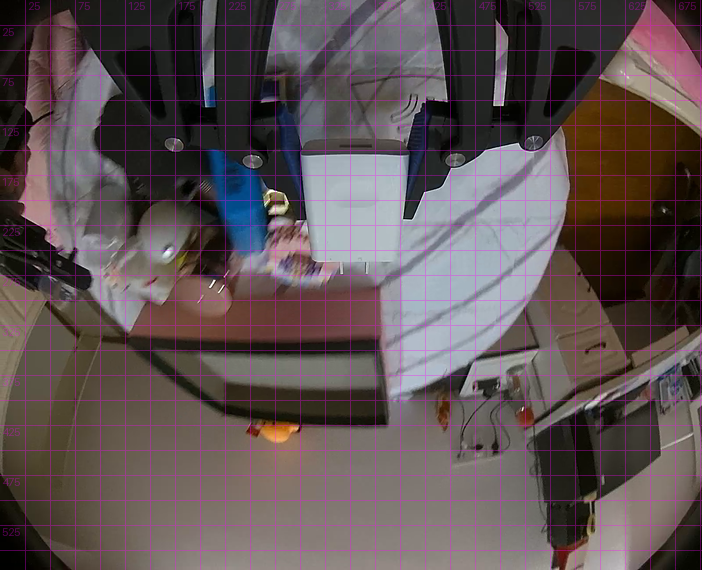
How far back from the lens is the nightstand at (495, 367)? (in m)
The nightstand at (495, 367) sits about 0.95m away.
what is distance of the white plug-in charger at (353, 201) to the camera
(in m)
Roughly 0.10m from the viewpoint.
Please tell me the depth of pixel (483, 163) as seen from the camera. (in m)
Pixel (483, 163) sits about 0.13m away.
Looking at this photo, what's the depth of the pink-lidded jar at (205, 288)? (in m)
About 0.16m from the camera.
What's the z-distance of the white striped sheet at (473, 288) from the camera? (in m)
Its depth is about 0.21m.
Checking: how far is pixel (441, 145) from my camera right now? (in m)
0.07m or so.
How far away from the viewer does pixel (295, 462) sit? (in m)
1.11m or so.
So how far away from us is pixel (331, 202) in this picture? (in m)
0.10m, roughly.
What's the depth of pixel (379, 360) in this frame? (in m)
Around 0.20m.
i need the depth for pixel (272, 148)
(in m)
Roughly 0.07m from the viewpoint.
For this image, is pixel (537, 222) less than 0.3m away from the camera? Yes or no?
Yes
